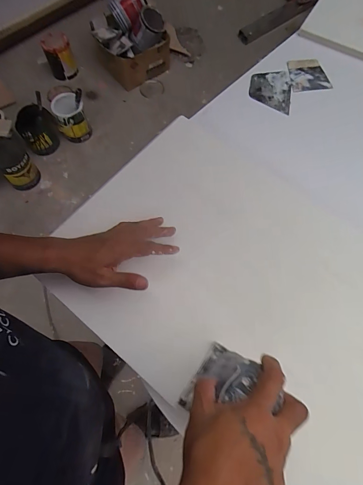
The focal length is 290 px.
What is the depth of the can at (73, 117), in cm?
156.7
